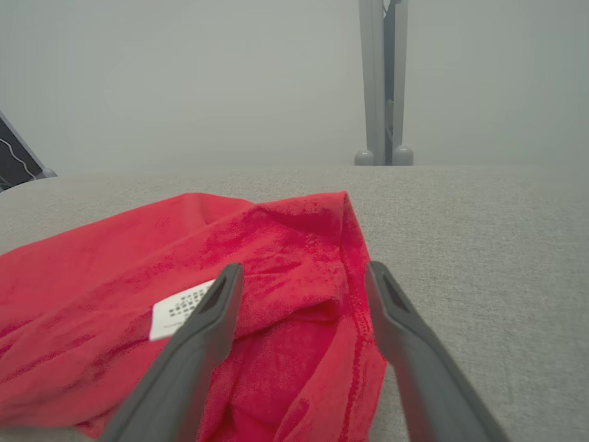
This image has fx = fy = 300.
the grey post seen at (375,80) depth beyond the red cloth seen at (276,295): 41 cm.
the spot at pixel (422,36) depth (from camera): 48 cm.
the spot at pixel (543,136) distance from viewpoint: 50 cm.
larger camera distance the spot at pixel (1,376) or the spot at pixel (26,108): The spot at pixel (26,108).
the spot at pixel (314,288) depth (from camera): 13 cm.
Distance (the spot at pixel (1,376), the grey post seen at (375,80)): 58 cm.
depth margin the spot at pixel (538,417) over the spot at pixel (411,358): 5 cm.
